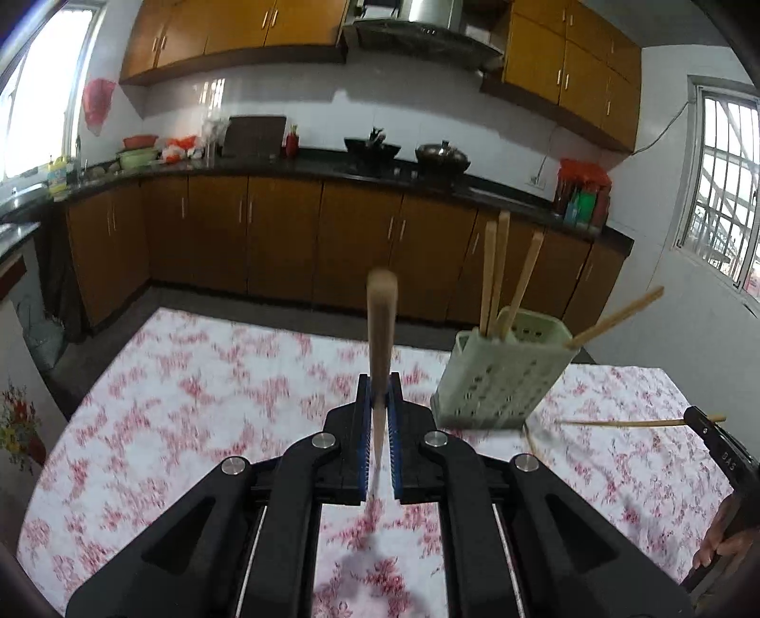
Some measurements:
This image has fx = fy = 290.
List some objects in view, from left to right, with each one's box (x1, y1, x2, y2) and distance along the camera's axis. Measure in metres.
- red bottle: [285, 125, 299, 159], 1.566 m
- metal pot with lid: [415, 140, 471, 174], 1.362 m
- light green plastic basket: [431, 309, 578, 429], 0.288 m
- red plastic bag: [558, 158, 612, 188], 1.504 m

